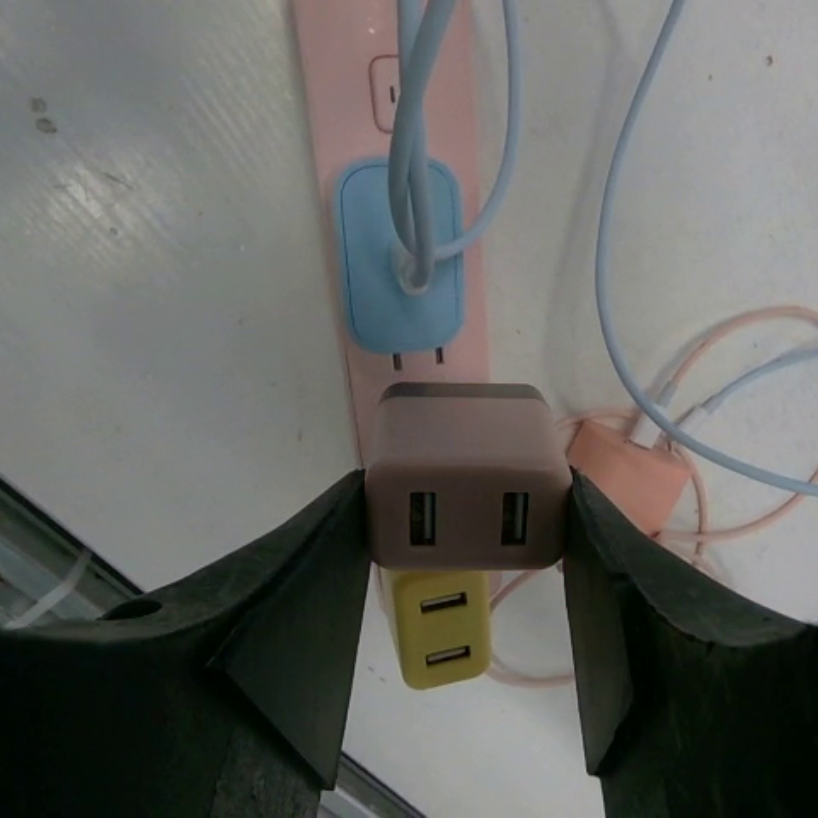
Does the pink USB charger block at (467,484) exceed the width that fits between gripper fingers opened to 0.7 inches? (yes/no) -> yes
The yellow adapter stays where it is. Does the pink USB charger block at (467,484) need to move up or down in the image to get there? -> down
Which 3D move takes the pink power strip at (346,34) to the yellow adapter at (437,609), stated as camera left/right, up/down and forward/back distances? Use inches. -> 0.9 inches to the right, 5.8 inches down, 0.5 inches forward
